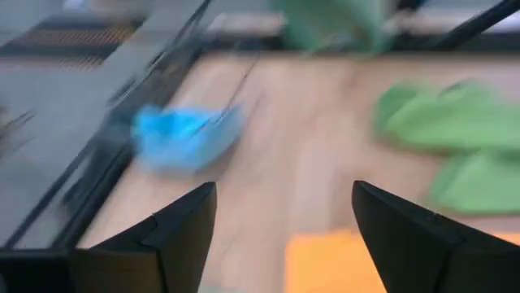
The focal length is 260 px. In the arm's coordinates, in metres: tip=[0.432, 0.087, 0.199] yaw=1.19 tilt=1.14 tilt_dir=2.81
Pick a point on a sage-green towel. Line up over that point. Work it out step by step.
Sage-green towel: at (453, 120)
Where the gripper would land: below the image
Error right in the image ≈ 0.231 m
Error up in the image ≈ 0.211 m
Image right, in the arm's axes = (cos(yaw), sin(yaw)) = (cos(1.19), sin(1.19)) = (0.372, 0.928)
Image up, in the arm's axes = (-sin(yaw), cos(yaw)) = (-0.928, 0.372)
Move = error right * image right + error up * image up = 0.231 * (0.372, 0.928) + 0.211 * (-0.928, 0.372) = (-0.110, 0.293) m
Goal = tip + move = (0.432, 0.087) + (-0.110, 0.293) = (0.322, 0.380) m
Distance to move = sqrt((-0.110)^2 + 0.293^2) = 0.313 m
Lined up to begin with (within 0.02 m)? 0.313 >= 0.02, so no
